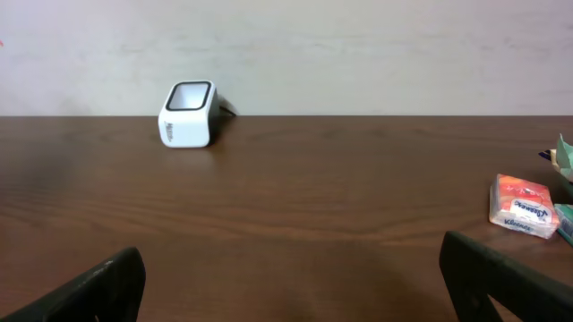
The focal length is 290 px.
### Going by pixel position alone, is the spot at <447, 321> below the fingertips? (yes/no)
Yes.

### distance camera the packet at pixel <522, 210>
30.6 cm.

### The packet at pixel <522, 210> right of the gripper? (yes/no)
yes

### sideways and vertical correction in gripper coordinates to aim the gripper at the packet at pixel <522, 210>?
Right by 25.3 cm; down by 10.5 cm.

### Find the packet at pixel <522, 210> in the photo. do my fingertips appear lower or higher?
Lower.

